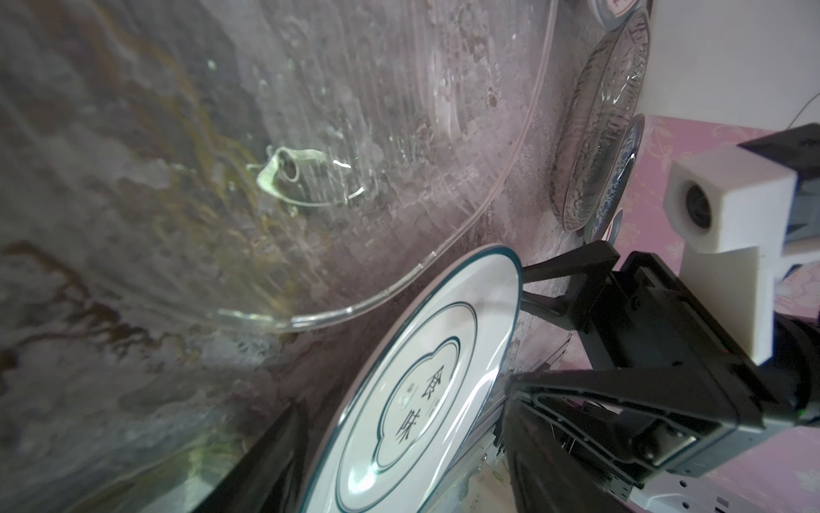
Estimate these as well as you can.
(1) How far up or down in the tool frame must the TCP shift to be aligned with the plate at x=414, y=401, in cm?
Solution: Down 4.7 centimeters
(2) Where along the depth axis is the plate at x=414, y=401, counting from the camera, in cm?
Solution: 15.3 centimeters
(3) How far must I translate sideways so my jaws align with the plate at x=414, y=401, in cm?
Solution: Right 0.4 centimeters
